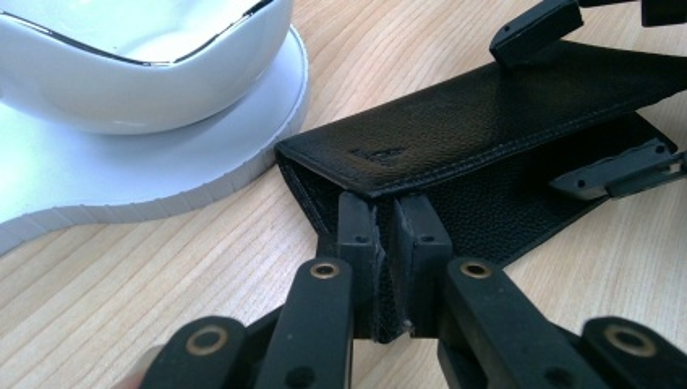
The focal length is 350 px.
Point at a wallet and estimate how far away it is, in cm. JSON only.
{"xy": [470, 143], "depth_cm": 11.1}
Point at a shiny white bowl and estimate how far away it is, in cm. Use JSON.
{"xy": [120, 67], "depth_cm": 10.6}
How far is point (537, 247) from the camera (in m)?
0.162
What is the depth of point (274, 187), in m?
0.171
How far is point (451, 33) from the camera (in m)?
0.243
